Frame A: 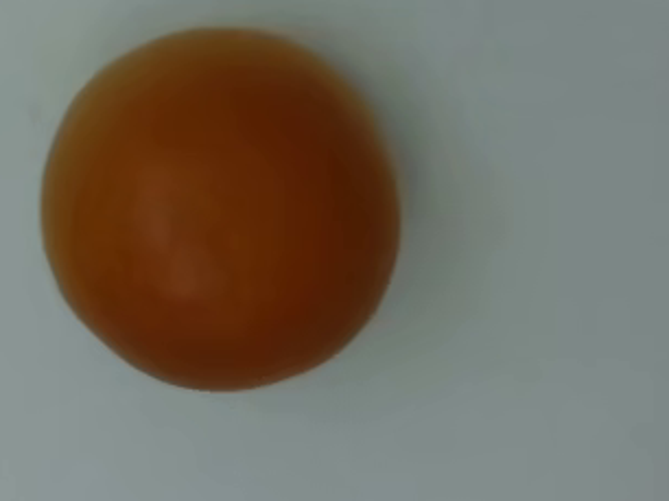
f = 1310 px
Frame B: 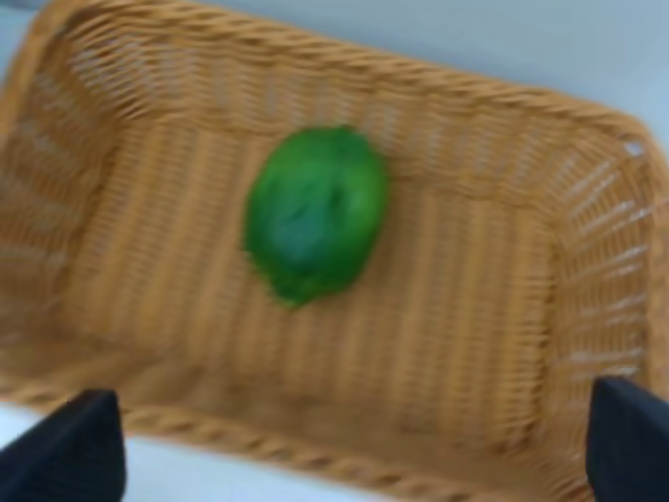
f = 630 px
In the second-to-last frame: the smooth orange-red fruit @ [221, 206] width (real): 6.6 cm.
